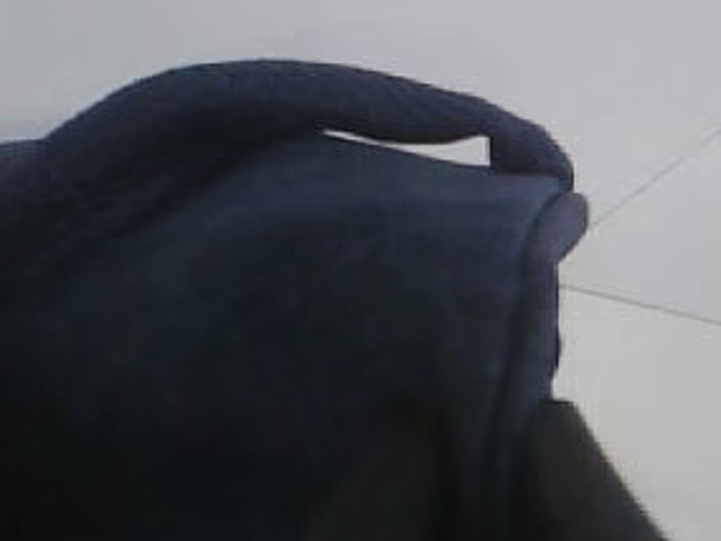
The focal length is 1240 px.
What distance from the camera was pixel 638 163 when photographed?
1.705 feet

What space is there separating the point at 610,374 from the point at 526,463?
0.502 meters

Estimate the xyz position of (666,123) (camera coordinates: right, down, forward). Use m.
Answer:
(0.125, -0.060, 0.498)

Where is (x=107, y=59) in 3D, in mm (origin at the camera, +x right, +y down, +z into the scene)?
(-82, -69, 408)

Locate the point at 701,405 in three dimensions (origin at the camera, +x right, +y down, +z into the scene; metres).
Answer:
(0.173, 0.068, 0.627)

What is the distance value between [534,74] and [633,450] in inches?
8.07

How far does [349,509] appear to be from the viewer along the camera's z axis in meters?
0.097

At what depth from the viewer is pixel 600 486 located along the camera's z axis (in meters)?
0.096

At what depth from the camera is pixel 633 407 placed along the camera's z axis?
0.590 m

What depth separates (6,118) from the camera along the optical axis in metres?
0.426

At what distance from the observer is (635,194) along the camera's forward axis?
54.0cm

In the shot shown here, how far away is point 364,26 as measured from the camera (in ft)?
1.359

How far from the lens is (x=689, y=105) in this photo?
490 mm

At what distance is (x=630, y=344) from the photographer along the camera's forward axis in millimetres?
612
